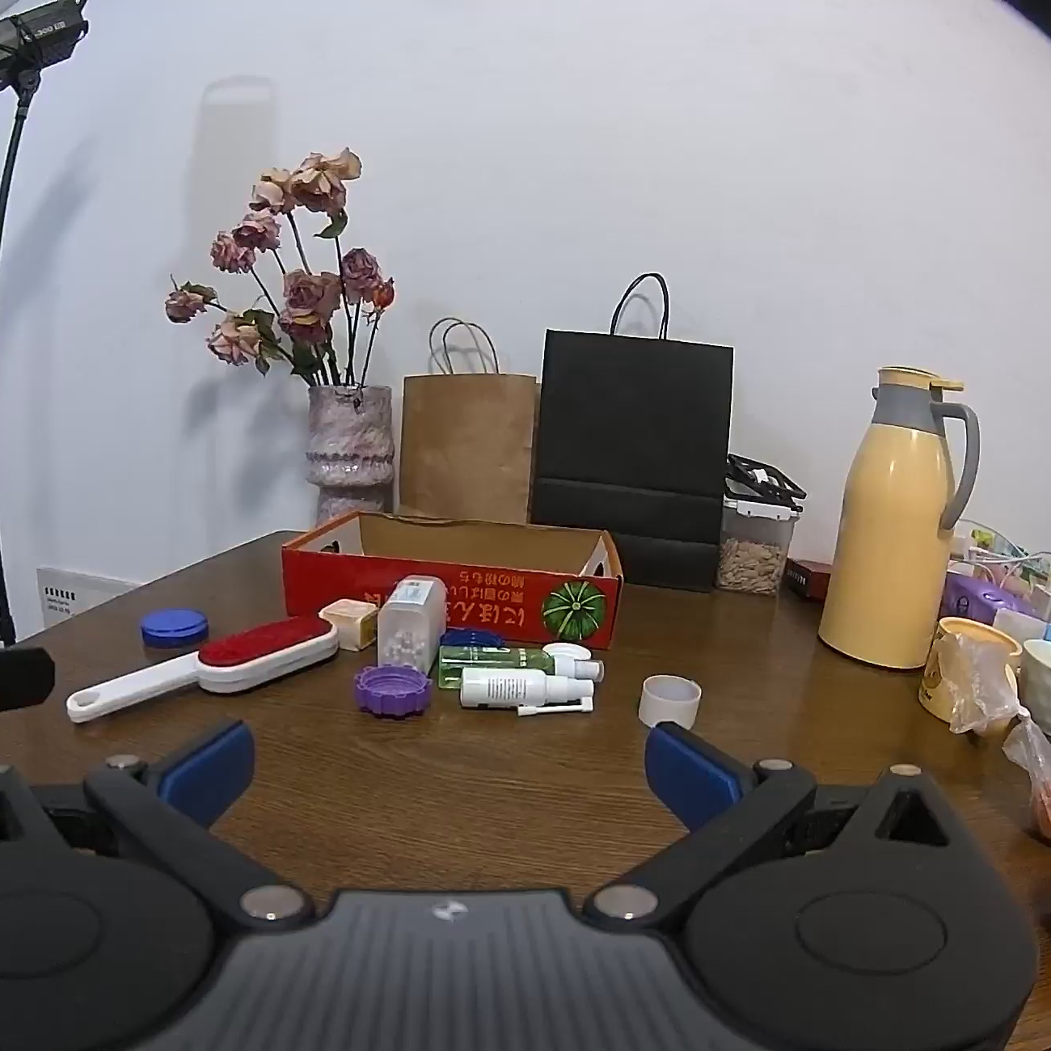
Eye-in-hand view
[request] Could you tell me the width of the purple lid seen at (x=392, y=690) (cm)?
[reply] 5.3 centimetres
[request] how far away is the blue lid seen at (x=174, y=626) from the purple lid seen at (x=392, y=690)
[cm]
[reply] 23.9 centimetres
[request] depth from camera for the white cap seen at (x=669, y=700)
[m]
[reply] 0.399 metres
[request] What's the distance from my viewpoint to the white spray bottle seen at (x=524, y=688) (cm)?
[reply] 42.2 centimetres
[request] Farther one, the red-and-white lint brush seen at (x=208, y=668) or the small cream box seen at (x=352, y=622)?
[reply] The small cream box
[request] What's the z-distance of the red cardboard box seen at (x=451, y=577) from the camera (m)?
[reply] 0.552 metres
